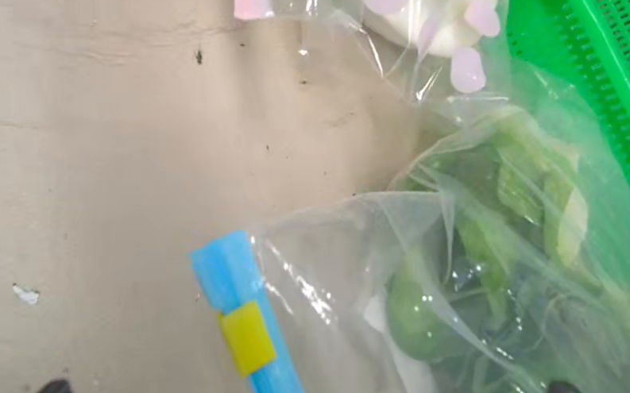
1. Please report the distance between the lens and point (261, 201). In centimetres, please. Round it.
roughly 27 centimetres
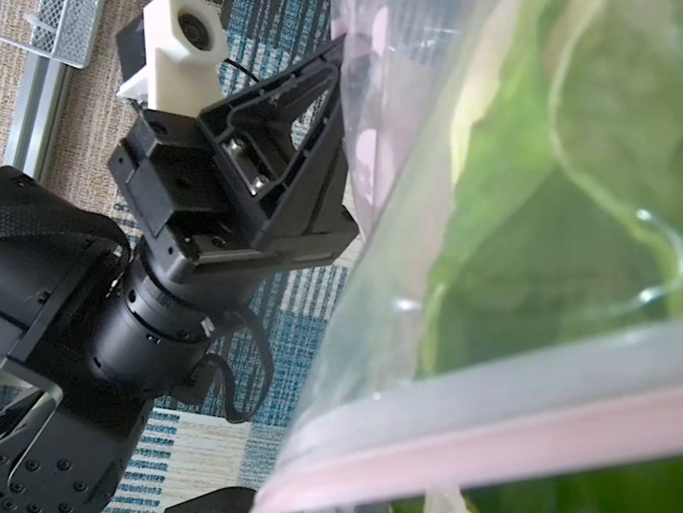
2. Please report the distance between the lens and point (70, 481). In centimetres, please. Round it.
roughly 28 centimetres
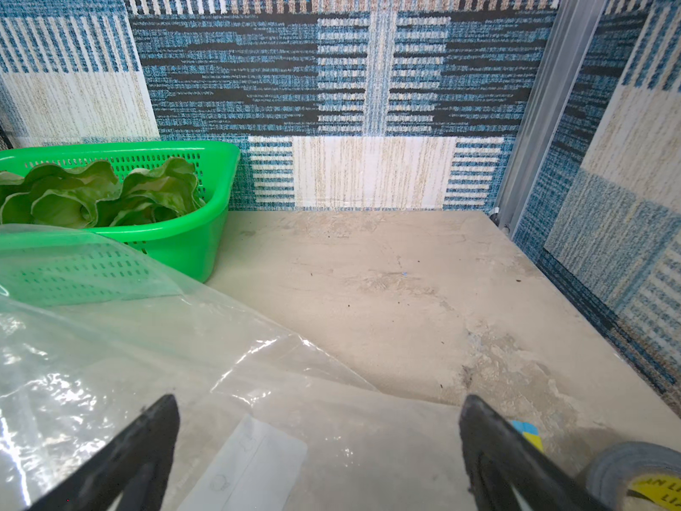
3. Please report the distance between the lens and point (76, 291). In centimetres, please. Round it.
roughly 26 centimetres
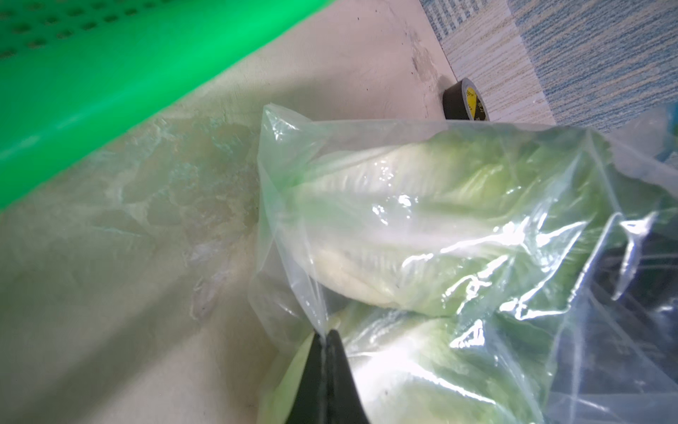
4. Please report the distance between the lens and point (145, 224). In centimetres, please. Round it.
roughly 12 centimetres
